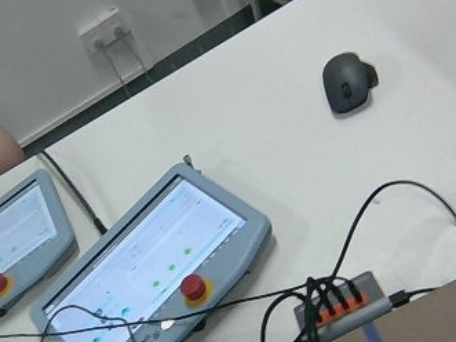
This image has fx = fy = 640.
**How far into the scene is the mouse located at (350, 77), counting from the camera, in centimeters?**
86.2 centimeters

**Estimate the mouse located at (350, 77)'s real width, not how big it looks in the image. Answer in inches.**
2.9 inches

